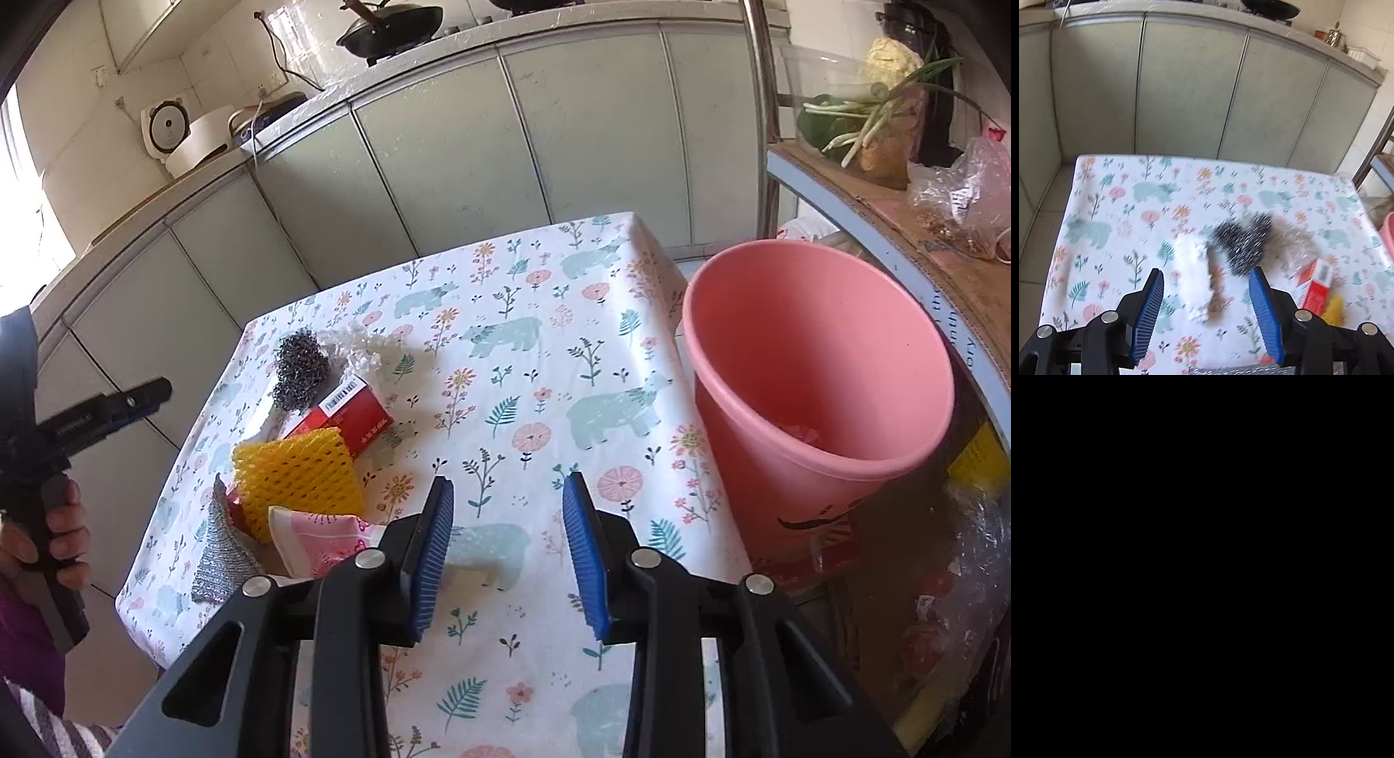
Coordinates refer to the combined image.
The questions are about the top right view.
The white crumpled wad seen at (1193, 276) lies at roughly 9.0 in from the camera.
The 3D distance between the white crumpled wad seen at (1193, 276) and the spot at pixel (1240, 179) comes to 7.3 in.
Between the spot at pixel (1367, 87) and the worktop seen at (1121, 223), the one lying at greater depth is the spot at pixel (1367, 87).
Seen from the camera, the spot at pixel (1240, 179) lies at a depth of 14.4 in.
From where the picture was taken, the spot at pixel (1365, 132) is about 40.8 in away.
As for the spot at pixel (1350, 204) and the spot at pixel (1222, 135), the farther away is the spot at pixel (1222, 135).
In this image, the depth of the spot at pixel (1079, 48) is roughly 26.7 in.
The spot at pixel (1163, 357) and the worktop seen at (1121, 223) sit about 6.4 in from each other.
